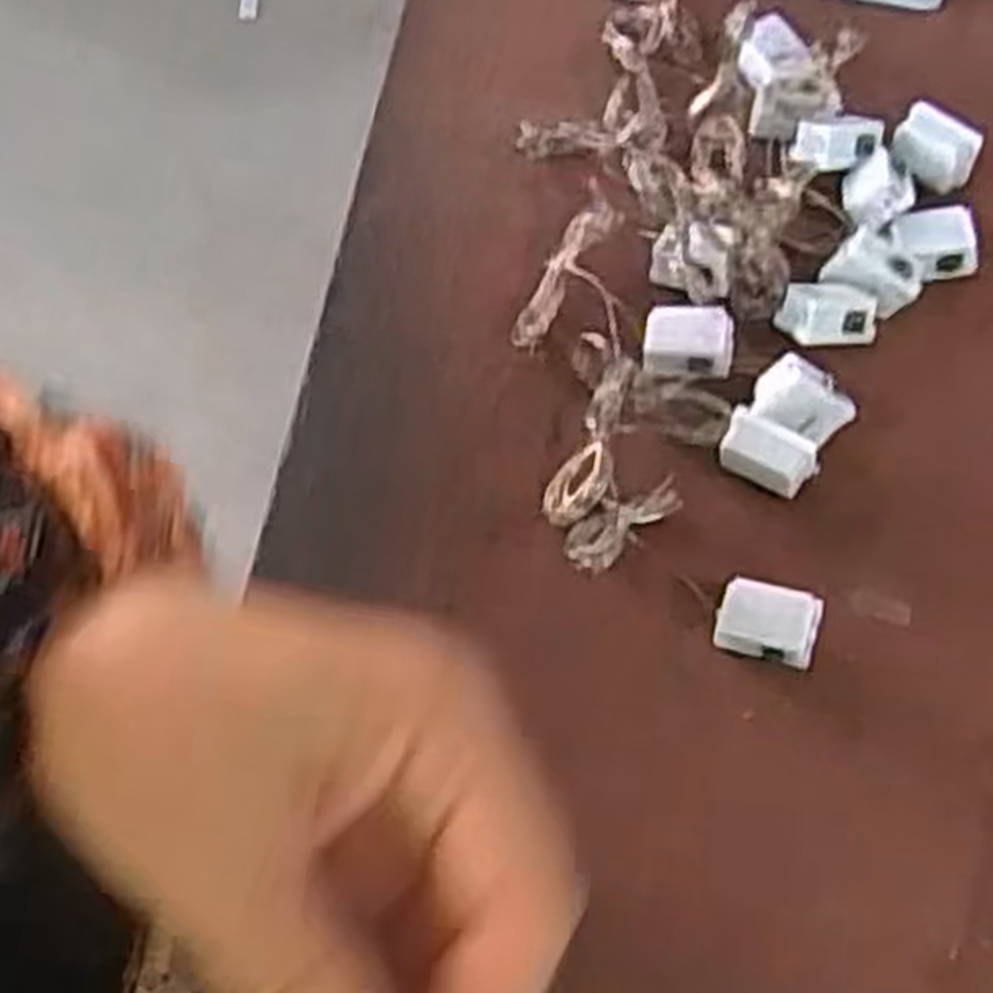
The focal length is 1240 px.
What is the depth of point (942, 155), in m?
0.416
